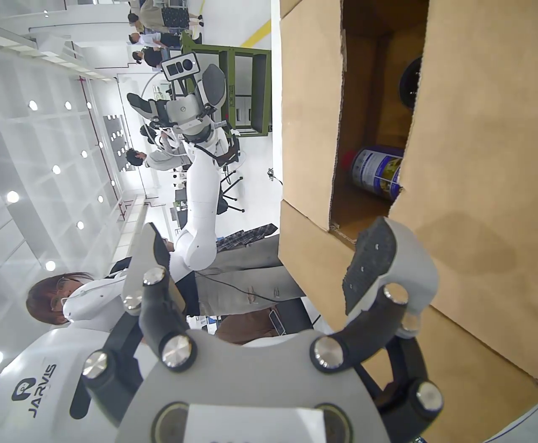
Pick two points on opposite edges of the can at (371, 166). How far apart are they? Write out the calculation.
True size ≈ 6.2 cm
Edges: (369, 191), (373, 146)
Apparent size = sqrt((373 - 369)^2 + (191 - 146)^2) = 45 px
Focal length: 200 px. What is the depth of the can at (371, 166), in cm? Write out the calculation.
Distance from the camera = focal length * true size / apparent size = 200 * 6.2 / 45 = 27.6 cm
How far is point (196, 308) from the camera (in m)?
0.83
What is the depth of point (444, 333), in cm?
12.2
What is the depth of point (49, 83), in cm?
416.6
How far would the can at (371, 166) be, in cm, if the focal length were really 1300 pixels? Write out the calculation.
Distance from the camera = focal length * true size / apparent size = 1300 * 6.2 / 45 = 179.1 cm
